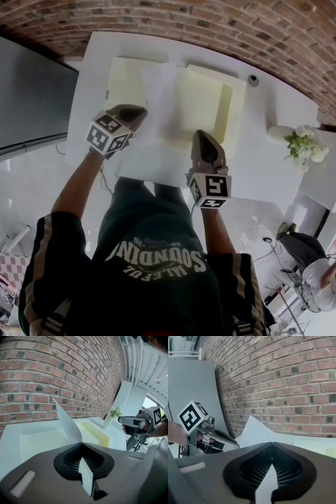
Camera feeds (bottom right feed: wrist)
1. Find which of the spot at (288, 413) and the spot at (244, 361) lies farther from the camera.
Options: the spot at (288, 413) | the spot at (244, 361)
the spot at (244, 361)
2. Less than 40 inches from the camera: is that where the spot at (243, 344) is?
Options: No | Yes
Yes
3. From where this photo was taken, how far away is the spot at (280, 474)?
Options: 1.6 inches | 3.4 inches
3.4 inches
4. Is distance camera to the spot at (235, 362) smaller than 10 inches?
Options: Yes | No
No
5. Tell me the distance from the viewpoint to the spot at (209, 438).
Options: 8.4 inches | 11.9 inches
8.4 inches
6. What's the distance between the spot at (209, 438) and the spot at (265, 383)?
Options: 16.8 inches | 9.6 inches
16.8 inches
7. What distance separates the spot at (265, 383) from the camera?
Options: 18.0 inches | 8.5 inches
18.0 inches
